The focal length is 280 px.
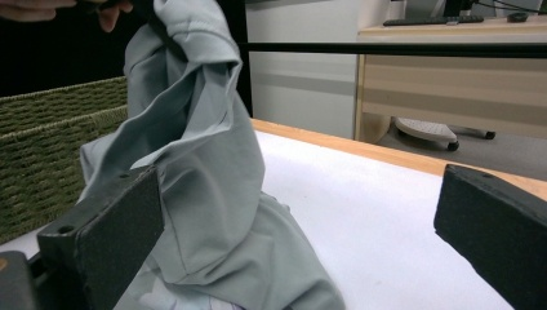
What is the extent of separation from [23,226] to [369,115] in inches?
61.85

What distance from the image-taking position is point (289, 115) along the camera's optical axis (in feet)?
5.783

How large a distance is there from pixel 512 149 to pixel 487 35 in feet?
2.979

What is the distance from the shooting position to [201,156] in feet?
0.665

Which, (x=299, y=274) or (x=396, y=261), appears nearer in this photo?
(x=299, y=274)

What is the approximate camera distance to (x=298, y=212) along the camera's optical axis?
0.344 meters

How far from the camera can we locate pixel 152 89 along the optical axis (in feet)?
0.734

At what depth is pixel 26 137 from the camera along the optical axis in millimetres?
323

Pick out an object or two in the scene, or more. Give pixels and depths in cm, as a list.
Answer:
- garment (207,194): 20.4 cm

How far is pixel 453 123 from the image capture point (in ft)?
4.117

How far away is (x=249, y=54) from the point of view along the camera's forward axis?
1753mm

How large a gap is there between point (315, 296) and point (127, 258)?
185 millimetres

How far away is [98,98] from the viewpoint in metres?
0.591

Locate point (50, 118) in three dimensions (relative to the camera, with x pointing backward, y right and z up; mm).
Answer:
(-536, -428, 70)

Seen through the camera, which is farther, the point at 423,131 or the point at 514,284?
the point at 423,131

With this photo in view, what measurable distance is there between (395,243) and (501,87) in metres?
1.177

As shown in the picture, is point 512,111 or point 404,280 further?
point 512,111

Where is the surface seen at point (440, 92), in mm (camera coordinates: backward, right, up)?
(-1241, 746, 277)
